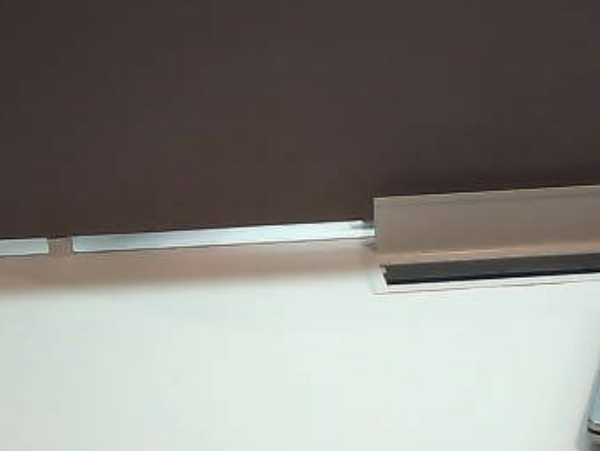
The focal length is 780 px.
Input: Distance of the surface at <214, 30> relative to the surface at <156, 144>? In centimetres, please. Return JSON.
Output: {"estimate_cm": 12.0}
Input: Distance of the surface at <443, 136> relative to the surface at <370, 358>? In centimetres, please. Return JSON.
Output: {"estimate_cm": 29.1}
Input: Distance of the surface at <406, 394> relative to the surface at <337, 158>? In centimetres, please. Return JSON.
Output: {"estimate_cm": 32.3}
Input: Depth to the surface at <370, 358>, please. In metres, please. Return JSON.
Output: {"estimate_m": 0.554}
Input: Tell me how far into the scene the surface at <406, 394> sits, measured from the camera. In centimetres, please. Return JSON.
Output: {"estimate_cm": 50.2}
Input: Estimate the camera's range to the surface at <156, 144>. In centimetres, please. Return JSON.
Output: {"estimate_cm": 76.4}
